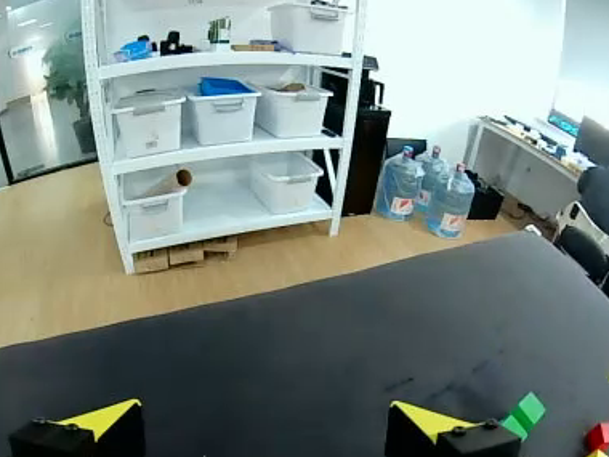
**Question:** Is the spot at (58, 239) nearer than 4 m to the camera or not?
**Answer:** Yes.

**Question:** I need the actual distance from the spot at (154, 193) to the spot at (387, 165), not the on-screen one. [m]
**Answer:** About 1.4 m.

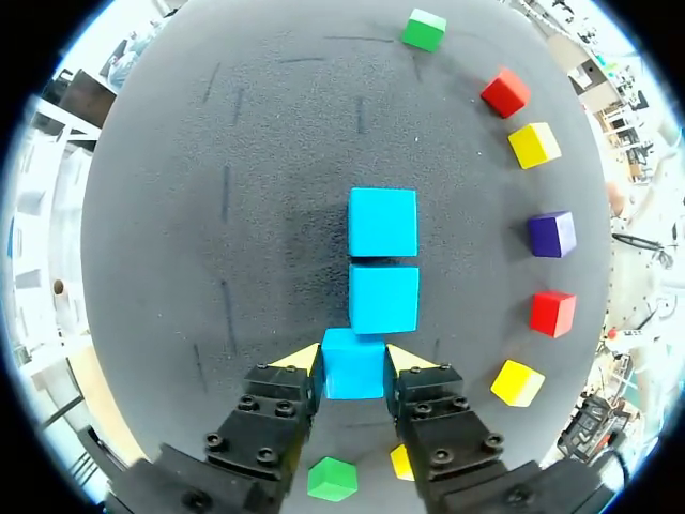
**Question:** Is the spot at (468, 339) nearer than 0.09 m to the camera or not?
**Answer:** No.

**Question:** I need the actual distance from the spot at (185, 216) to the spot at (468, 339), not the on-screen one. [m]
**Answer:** About 0.2 m.

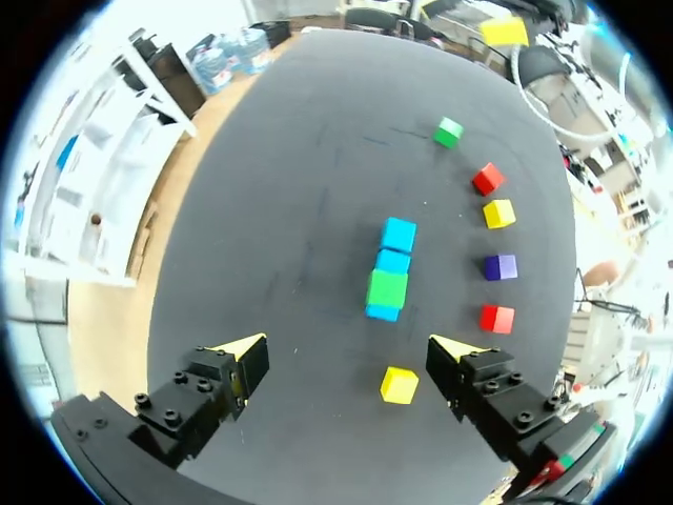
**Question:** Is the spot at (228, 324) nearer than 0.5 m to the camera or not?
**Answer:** Yes.

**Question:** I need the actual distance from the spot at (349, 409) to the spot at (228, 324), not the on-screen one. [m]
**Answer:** About 0.2 m.

